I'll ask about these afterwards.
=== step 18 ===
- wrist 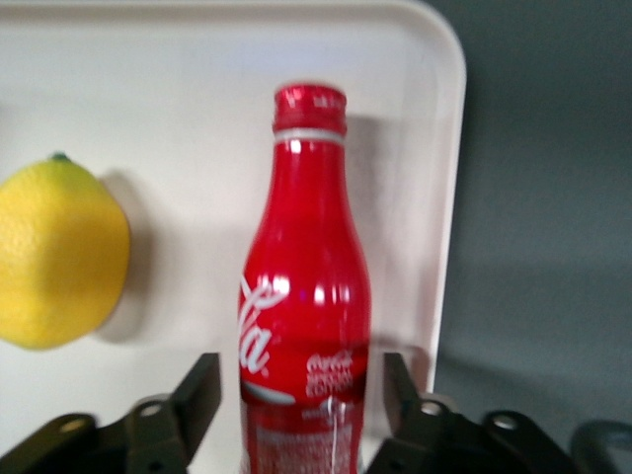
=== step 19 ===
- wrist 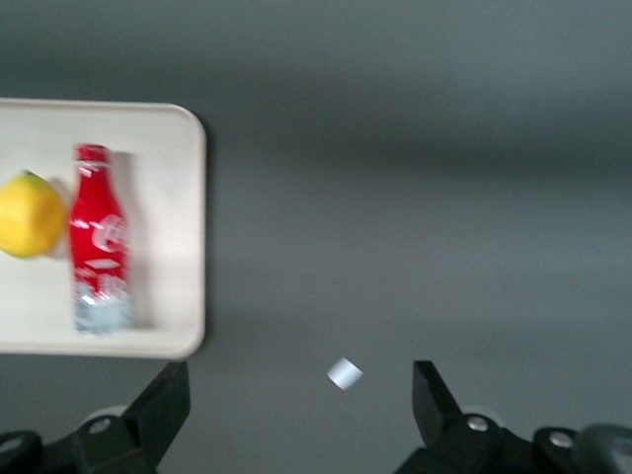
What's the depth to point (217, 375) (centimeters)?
42.0 centimeters.

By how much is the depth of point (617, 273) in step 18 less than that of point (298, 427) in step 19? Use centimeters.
26.0 centimeters.

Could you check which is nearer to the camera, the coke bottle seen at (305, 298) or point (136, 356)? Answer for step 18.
The coke bottle seen at (305, 298).

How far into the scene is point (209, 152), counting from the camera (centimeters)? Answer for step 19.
40.8 centimeters.

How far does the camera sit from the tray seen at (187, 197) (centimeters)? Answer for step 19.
40.9 centimeters.

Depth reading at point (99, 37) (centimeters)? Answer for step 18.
19.6 centimeters.

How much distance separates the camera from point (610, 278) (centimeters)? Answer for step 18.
16.6 centimeters.

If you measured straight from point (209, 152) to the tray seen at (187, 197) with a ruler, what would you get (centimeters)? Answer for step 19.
5.4 centimeters.

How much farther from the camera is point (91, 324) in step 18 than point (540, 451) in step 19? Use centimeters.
8.1 centimeters.

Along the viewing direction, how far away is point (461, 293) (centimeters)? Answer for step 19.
42.0 centimeters.

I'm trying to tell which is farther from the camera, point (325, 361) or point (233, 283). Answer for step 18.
Point (233, 283).

